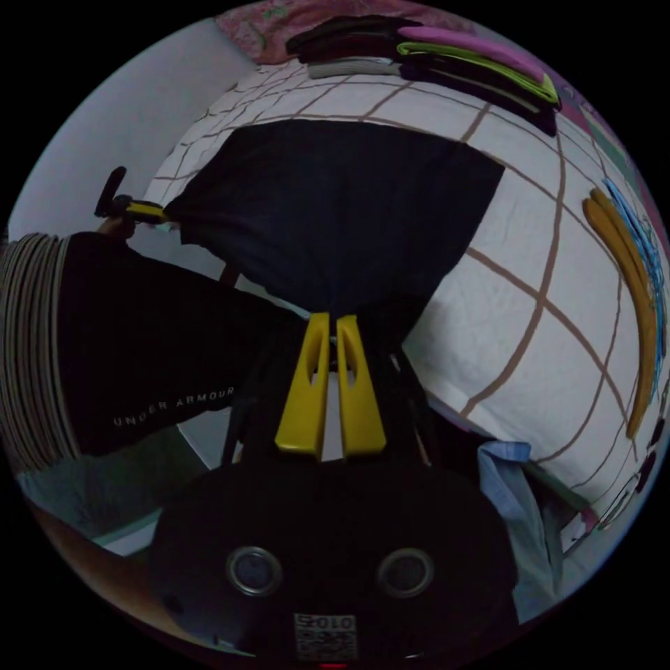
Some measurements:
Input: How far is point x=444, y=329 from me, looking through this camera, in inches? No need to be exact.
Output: 10 in
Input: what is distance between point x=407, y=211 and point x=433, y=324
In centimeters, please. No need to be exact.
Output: 17 cm
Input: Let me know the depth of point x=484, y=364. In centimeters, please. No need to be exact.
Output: 23 cm
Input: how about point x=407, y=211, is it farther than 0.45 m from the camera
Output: no
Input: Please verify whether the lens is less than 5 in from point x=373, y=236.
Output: no
